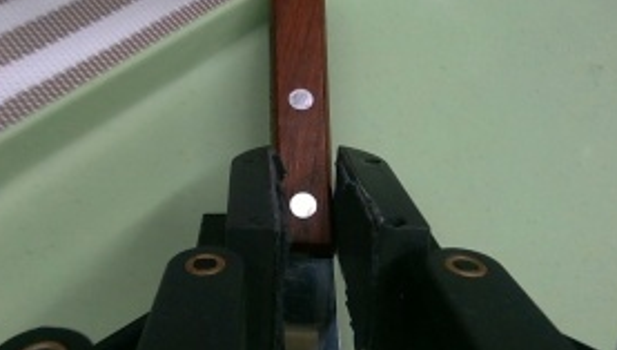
(1) Guess how far the point at x=466, y=67 is from the lens. Use cm.
Solution: Roughly 16.5 cm.
(2) How distant is the point at x=462, y=63 from the point at x=508, y=88? Use cm.
Solution: Roughly 1.7 cm.
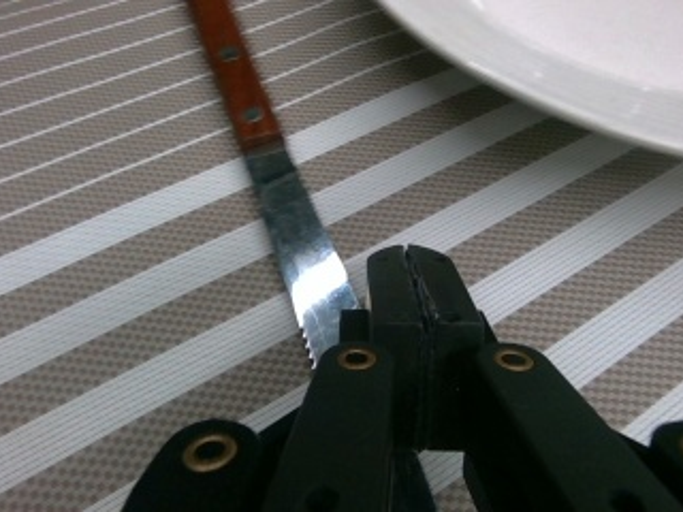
(3) Guess how far the point at x=459, y=48 is from the lens. Use cm.
Solution: Roughly 10.7 cm.
(4) How distant is the point at x=99, y=440 from the point at x=231, y=163? Use cm.
Solution: Roughly 7.8 cm.
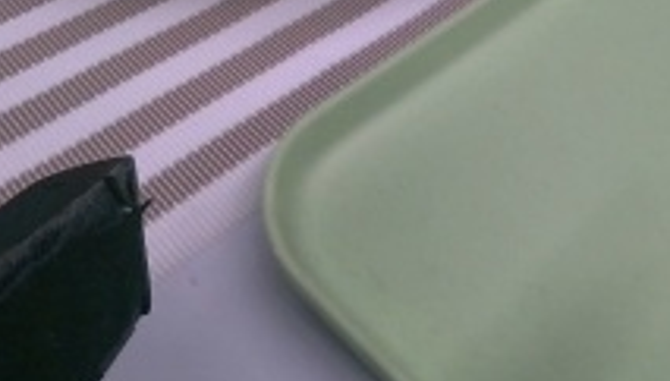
(5) Guess how far the point at x=353, y=73 is from the lens. Use cm.
Solution: Roughly 20.3 cm.
(6) How distant is the point at x=165, y=341 from the point at x=397, y=36? Use cm.
Solution: Roughly 11.2 cm.
